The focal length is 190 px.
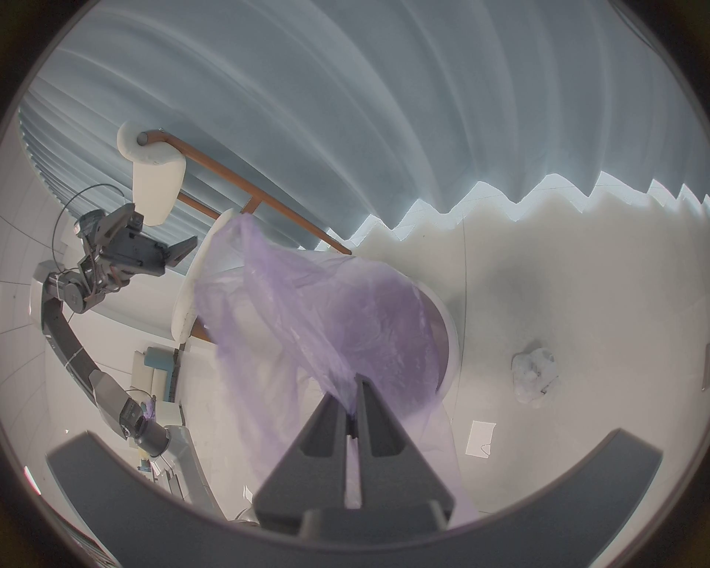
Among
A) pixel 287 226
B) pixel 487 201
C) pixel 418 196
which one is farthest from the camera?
pixel 287 226

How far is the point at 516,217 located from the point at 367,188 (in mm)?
394

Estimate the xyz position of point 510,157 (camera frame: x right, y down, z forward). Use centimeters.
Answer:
(33.5, -27.2, 28.8)

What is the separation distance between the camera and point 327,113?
314 mm

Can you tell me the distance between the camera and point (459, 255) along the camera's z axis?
0.452 metres

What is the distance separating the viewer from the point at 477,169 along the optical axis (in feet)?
1.305

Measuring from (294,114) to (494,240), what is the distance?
531 millimetres

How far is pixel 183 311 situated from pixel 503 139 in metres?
0.730

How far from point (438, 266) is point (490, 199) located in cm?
24.9

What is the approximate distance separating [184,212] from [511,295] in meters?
1.253

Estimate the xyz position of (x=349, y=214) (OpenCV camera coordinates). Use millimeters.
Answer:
(-15, -250, 651)

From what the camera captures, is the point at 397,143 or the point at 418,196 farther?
the point at 418,196

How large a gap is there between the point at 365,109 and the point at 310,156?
20.3 centimetres

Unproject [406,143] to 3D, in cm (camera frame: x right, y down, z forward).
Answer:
(10.6, -28.6, 32.6)

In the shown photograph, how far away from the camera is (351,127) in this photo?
0.351 m

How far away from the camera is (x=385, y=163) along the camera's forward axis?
0.438 metres

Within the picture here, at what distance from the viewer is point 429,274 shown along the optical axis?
491 mm

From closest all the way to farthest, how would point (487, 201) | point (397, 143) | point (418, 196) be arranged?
point (397, 143) < point (487, 201) < point (418, 196)

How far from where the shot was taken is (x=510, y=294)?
344mm

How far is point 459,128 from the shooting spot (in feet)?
1.007

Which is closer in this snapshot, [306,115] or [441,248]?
[306,115]

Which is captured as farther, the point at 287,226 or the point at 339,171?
the point at 287,226

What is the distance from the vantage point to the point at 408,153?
0.361 meters
